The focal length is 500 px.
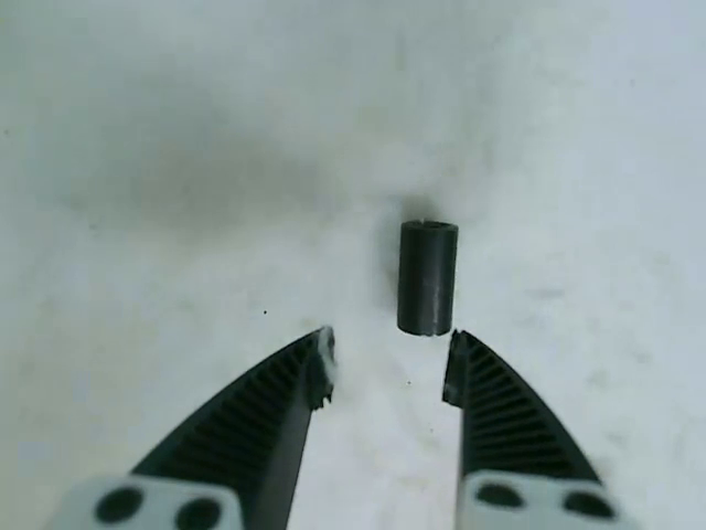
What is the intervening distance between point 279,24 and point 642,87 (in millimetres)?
104

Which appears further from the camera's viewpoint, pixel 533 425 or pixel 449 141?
pixel 449 141

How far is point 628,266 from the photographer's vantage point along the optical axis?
6.18 inches

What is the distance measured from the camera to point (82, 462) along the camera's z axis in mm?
155

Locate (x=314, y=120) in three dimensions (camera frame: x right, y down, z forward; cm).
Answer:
(-1.4, -4.1, 14.0)

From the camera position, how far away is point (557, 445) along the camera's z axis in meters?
0.089

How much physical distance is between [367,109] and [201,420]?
92mm

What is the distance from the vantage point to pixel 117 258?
0.469 feet

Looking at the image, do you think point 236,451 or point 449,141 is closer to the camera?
point 236,451

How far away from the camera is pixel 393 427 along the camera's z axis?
0.162 m

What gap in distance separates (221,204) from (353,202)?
0.038 metres

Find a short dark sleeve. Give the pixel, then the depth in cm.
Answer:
(427, 278), 14.1 cm

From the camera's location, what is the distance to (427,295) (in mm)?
143

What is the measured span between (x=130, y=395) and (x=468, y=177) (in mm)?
120

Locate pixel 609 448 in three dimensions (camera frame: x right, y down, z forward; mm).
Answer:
(85, 64, 174)

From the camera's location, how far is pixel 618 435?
173 mm

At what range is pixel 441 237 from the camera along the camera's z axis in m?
0.138
